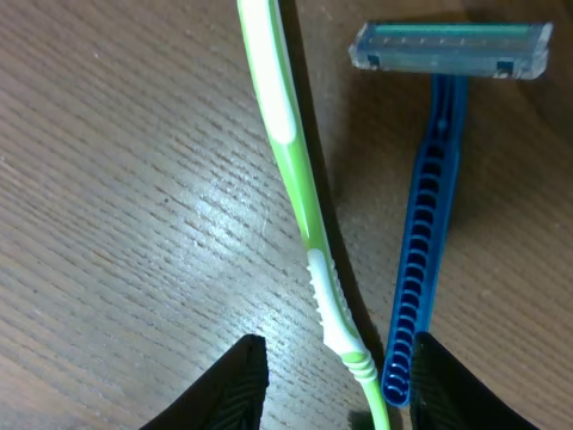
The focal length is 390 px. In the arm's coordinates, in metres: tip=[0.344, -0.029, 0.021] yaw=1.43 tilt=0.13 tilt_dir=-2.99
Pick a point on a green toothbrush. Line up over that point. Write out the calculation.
Green toothbrush: pixel (265, 45)
Where the gripper would land: (327, 309)
Offset right in the image ≈ -0.015 m
Offset up in the image ≈ 0.071 m
Image right, in the arm's axes = (cos(yaw), sin(yaw)) = (cos(1.43), sin(1.43)) = (0.140, 0.990)
Image up, in the arm's axes = (-sin(yaw), cos(yaw)) = (-0.990, 0.140)
Move = offset right * image right + offset up * image up = -0.015 * (0.140, 0.990) + 0.071 * (-0.990, 0.140) = (-0.072, -0.005) m
New position = tip + move = (0.344, -0.029) + (-0.072, -0.005) = (0.272, -0.034) m
Length of the move = sqrt((-0.072)^2 + (-0.005)^2) = 0.072 m
Lined up already (within 0.02 m)? 0.072 >= 0.02, so no
